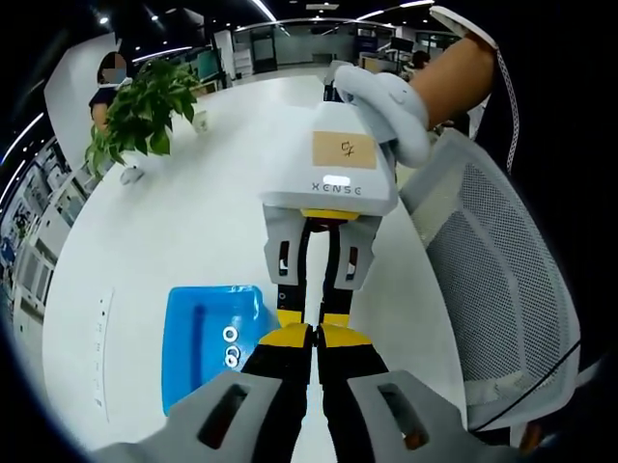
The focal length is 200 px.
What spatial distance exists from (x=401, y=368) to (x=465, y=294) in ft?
0.515

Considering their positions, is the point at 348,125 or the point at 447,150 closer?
the point at 348,125

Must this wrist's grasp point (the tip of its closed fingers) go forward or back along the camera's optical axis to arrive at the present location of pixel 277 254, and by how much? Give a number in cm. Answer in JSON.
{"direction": "forward", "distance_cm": 3.2}

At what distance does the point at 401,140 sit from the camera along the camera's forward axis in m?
0.076

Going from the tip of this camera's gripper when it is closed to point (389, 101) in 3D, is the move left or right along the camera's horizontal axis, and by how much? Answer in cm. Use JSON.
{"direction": "right", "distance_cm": 2.8}

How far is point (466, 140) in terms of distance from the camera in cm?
21.9

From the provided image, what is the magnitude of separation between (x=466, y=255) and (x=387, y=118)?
0.284 meters

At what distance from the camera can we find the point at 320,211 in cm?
8.8

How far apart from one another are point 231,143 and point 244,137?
44 mm

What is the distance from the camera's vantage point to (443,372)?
16.5 centimetres

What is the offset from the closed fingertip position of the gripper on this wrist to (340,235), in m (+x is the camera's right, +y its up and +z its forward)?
(0.016, 0.056, 0.027)

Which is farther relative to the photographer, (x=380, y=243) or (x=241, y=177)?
(x=241, y=177)

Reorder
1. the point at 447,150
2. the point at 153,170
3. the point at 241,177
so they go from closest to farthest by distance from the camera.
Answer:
the point at 447,150, the point at 241,177, the point at 153,170

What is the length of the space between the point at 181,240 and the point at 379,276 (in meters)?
0.329

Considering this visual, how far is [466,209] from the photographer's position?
0.819 ft

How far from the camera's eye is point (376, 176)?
2.89 inches

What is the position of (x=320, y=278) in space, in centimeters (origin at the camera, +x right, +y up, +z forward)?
(1.0, -6.0, 26.0)

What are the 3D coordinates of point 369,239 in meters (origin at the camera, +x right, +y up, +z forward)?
(0.041, -0.006, 0.143)

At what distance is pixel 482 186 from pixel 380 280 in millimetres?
207

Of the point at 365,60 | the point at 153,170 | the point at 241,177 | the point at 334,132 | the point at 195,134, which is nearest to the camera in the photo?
the point at 334,132

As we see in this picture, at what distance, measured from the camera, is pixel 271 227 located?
144 millimetres

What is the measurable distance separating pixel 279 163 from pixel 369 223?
0.086 metres

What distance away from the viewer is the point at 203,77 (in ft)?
3.493

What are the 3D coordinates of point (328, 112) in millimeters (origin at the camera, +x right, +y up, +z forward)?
(7, 51, 76)

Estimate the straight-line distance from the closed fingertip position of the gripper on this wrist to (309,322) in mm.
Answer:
120

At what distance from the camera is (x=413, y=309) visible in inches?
8.81

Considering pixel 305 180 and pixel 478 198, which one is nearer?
pixel 305 180
